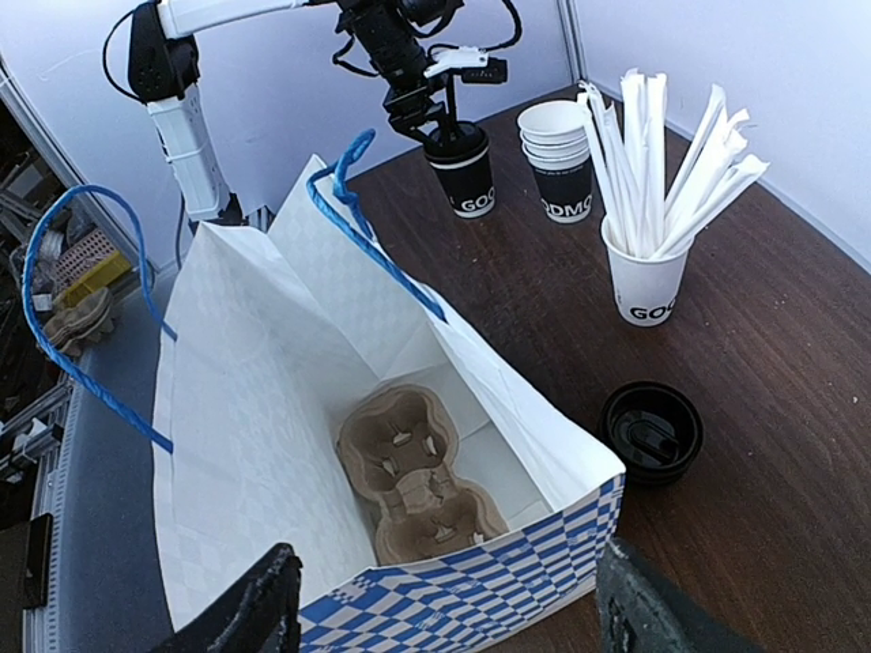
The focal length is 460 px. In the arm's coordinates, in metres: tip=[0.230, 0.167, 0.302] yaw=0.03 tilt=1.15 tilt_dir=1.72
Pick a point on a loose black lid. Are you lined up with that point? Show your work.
Loose black lid: at (653, 433)
Going straight down, the gripper lands at: (547, 627)
Offset right in the image ≈ 0.108 m
Offset up in the image ≈ 0.143 m
Image right, in the arm's axes = (cos(yaw), sin(yaw)) = (cos(0.03), sin(0.03)) = (1.000, 0.030)
Image up, in the arm's axes = (-sin(yaw), cos(yaw)) = (-0.030, 1.000)
Move = offset right * image right + offset up * image up = 0.108 * (1.000, 0.030) + 0.143 * (-0.030, 1.000) = (0.104, 0.146) m
New position = tip + move = (0.230, 0.167) + (0.104, 0.146) = (0.334, 0.313) m
Length of the move = sqrt(0.104^2 + 0.146^2) = 0.179 m
Lined up (within 0.02 m)? 0.179 >= 0.02, so no
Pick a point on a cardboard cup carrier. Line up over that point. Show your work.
Cardboard cup carrier: at (415, 476)
Going straight down, the gripper lands at: (547, 627)
Offset right in the image ≈ -0.095 m
Offset up in the image ≈ 0.131 m
Image right, in the arm's axes = (cos(yaw), sin(yaw)) = (cos(0.03), sin(0.03)) = (1.000, 0.030)
Image up, in the arm's axes = (-sin(yaw), cos(yaw)) = (-0.030, 1.000)
Move = offset right * image right + offset up * image up = -0.095 * (1.000, 0.030) + 0.131 * (-0.030, 1.000) = (-0.099, 0.128) m
New position = tip + move = (0.230, 0.167) + (-0.099, 0.128) = (0.131, 0.295) m
Length of the move = sqrt((-0.099)^2 + 0.128^2) = 0.162 m
Lined up to begin with (within 0.02 m)? 0.162 >= 0.02, so no
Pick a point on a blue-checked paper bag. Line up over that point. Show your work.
Blue-checked paper bag: at (272, 408)
Going straight down, the gripper lands at: (547, 627)
Offset right in the image ≈ -0.151 m
Offset up in the image ≈ 0.131 m
Image right, in the arm's axes = (cos(yaw), sin(yaw)) = (cos(0.03), sin(0.03)) = (1.000, 0.030)
Image up, in the arm's axes = (-sin(yaw), cos(yaw)) = (-0.030, 1.000)
Move = offset right * image right + offset up * image up = -0.151 * (1.000, 0.030) + 0.131 * (-0.030, 1.000) = (-0.155, 0.126) m
New position = tip + move = (0.230, 0.167) + (-0.155, 0.126) = (0.075, 0.293) m
Length of the move = sqrt((-0.155)^2 + 0.126^2) = 0.200 m
Lined up to begin with (within 0.02 m)? 0.200 >= 0.02, so no
